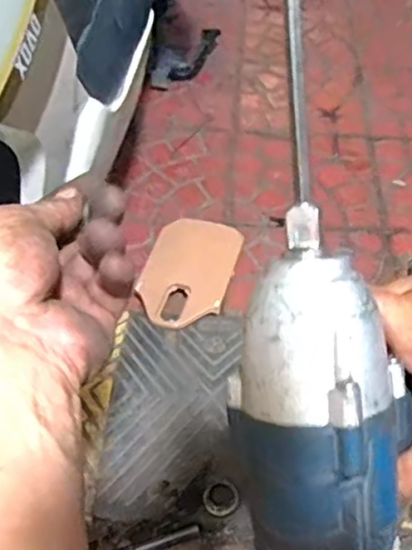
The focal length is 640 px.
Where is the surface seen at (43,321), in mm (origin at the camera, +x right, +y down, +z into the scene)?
(-72, 21, 287)

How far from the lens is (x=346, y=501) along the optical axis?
8.85 inches

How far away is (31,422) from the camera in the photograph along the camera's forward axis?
0.26 m

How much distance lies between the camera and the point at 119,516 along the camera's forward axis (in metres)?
0.69

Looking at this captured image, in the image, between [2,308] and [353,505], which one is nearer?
[353,505]

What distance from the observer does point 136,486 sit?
707 millimetres

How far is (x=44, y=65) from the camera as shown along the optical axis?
19.96 inches

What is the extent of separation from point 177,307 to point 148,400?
164 millimetres

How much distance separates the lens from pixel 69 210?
1.146ft

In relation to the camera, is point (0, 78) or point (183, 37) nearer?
point (0, 78)

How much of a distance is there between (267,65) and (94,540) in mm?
1031

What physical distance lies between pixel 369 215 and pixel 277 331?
2.676ft

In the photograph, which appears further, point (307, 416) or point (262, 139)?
point (262, 139)

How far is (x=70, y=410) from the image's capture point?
0.28 metres

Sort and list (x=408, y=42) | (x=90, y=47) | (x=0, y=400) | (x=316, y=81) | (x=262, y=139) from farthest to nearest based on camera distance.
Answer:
(x=408, y=42)
(x=316, y=81)
(x=262, y=139)
(x=90, y=47)
(x=0, y=400)

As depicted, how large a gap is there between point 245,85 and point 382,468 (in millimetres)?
1178

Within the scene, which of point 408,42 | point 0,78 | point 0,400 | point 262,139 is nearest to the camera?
point 0,400

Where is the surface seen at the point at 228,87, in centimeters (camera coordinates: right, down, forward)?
(4.6, -37.6, 131.8)

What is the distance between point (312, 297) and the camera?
223 millimetres

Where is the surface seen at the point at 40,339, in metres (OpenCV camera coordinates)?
(-0.072, 0.028, 0.282)

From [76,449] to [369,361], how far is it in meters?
0.13

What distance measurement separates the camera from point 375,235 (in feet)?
3.23

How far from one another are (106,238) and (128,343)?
1.725ft
